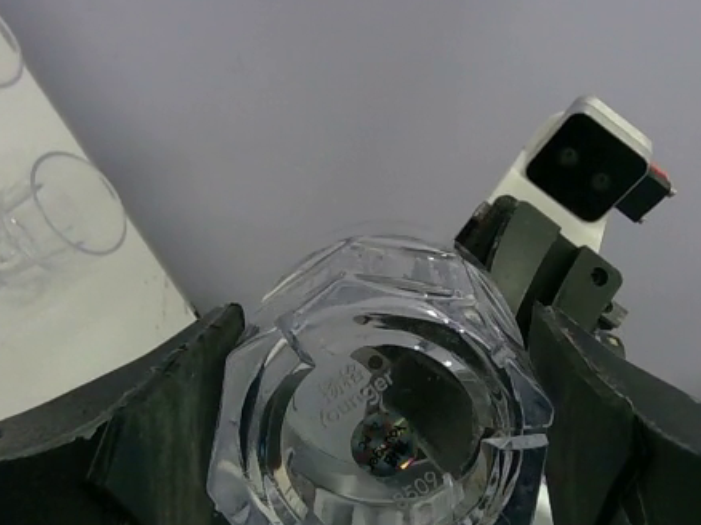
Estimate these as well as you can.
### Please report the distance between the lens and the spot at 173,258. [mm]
738 millimetres

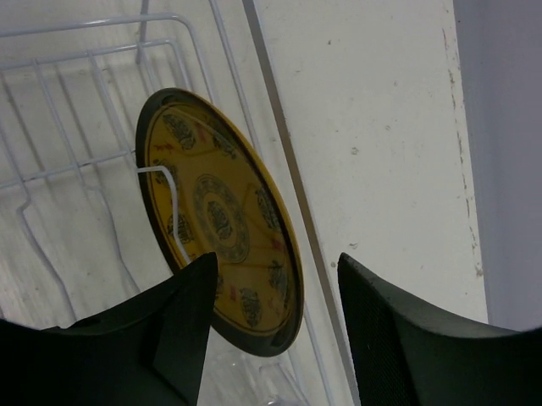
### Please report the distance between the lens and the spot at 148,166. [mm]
212 millimetres

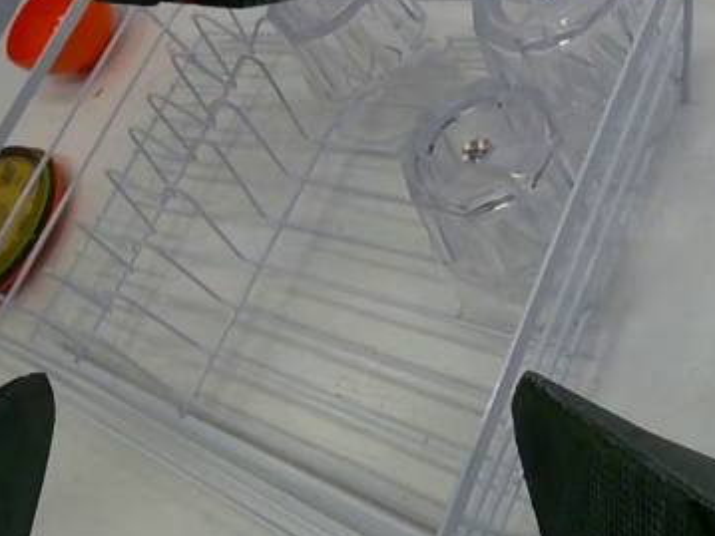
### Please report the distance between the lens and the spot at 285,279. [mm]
482 millimetres

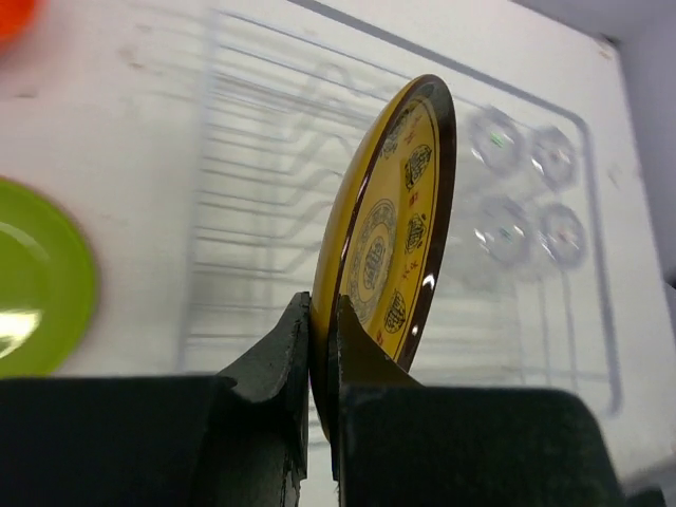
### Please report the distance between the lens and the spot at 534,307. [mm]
522 millimetres

